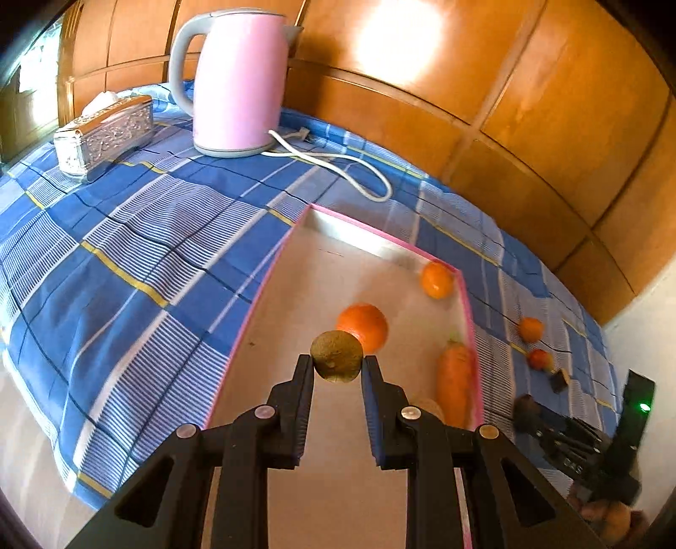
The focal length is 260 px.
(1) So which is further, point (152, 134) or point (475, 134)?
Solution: point (475, 134)
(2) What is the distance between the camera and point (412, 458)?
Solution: 6.1 centimeters
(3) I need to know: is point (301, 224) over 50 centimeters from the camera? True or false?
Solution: false
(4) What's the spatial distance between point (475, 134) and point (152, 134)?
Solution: 60.5 centimeters
